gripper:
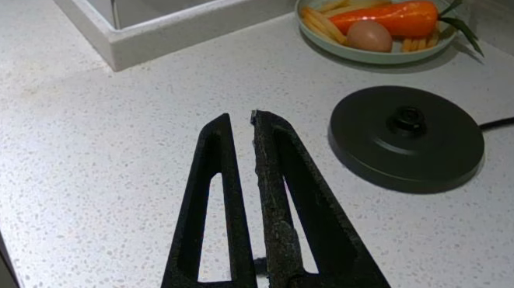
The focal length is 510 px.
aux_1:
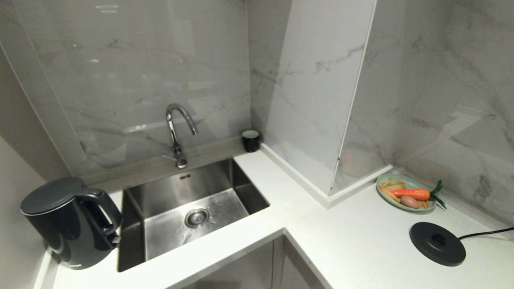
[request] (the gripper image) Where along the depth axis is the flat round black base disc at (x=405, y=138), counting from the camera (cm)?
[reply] The depth of the flat round black base disc at (x=405, y=138) is 45.4 cm.
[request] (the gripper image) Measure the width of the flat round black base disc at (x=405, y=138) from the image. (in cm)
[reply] The flat round black base disc at (x=405, y=138) is approximately 13.6 cm in width.
